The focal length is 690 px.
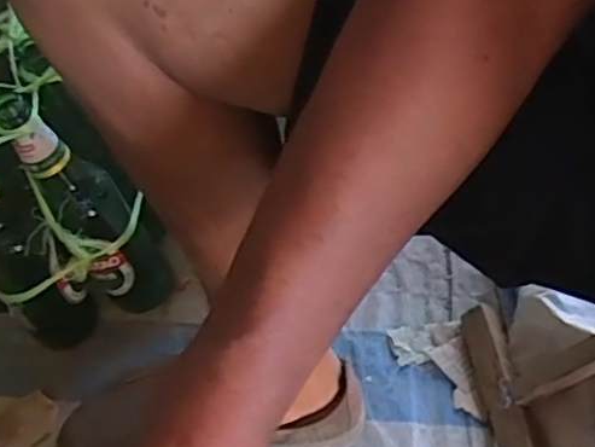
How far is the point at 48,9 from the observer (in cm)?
33.9

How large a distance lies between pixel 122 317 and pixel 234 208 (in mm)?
344

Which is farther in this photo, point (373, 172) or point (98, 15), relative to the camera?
point (98, 15)

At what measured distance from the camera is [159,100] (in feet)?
1.23

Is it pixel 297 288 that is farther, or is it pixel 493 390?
pixel 493 390

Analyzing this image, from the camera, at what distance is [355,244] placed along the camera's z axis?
274 mm

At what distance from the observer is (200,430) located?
0.26 metres

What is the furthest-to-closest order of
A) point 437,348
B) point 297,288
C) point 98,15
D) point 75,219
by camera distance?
point 437,348
point 75,219
point 98,15
point 297,288

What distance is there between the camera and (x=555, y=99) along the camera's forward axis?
33.9 cm

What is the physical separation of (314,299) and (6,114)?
0.37m

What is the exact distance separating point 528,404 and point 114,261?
15.92 inches

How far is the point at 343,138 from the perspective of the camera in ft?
0.89

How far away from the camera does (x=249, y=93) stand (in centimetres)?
36.4

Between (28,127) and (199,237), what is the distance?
7.75 inches

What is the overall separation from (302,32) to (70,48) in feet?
0.40

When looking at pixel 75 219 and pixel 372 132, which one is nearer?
pixel 372 132

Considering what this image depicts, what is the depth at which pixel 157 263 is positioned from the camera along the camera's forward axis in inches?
29.17

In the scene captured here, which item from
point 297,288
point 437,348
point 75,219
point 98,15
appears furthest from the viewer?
point 437,348

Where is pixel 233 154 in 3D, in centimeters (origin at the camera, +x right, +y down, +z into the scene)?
(-3.8, -4.2, 41.4)

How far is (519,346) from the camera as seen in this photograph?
668 mm

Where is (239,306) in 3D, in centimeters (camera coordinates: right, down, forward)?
(-2.3, 3.3, 27.5)

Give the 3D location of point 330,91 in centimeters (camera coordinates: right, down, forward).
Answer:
(1.3, -5.5, 28.7)

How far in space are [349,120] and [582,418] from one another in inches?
17.75
